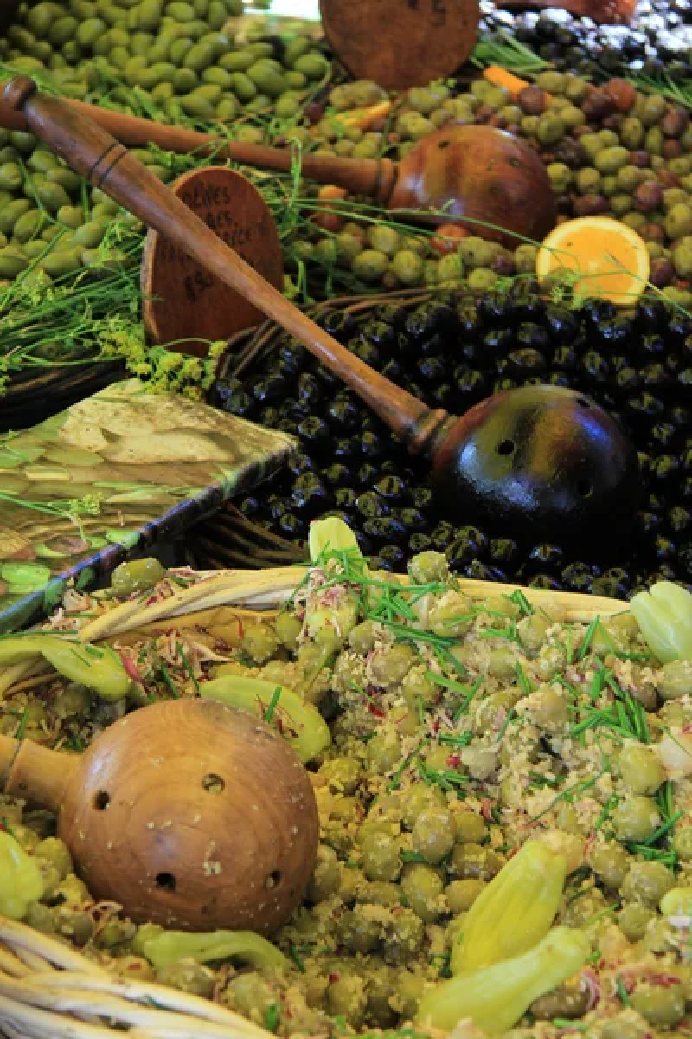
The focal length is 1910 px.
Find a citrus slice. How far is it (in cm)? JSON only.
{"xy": [595, 258], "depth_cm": 121.0}
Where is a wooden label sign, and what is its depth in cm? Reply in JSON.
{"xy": [191, 281], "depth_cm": 107.9}
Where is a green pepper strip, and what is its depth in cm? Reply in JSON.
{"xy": [506, 986], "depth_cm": 62.8}
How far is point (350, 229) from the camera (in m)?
1.222
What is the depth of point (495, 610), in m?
0.760
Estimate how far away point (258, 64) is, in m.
1.351
